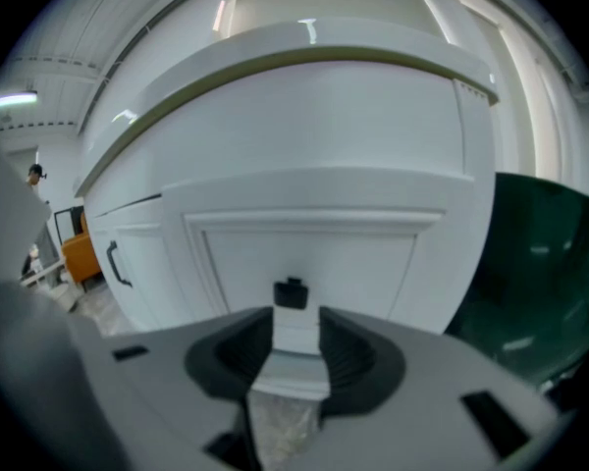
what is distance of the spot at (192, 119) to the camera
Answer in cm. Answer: 10.9 centimeters.
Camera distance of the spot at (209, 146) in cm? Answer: 11.8 centimeters.
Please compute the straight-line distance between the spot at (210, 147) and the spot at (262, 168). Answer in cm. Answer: 5.9 centimeters.
